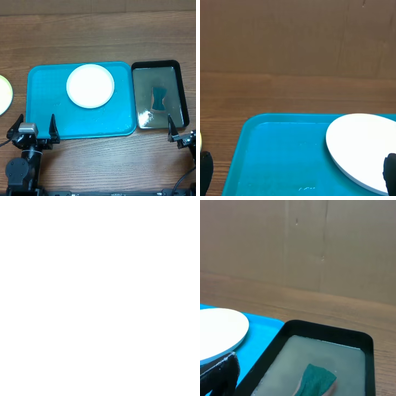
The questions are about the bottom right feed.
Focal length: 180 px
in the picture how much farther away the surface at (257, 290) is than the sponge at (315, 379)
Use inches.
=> 14.1 inches
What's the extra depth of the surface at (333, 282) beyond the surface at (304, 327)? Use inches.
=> 8.7 inches
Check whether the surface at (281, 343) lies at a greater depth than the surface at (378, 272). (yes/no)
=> no
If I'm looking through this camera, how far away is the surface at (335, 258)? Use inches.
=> 23.0 inches
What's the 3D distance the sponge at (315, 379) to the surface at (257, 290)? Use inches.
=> 16.8 inches
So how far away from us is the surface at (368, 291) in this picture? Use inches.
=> 22.9 inches
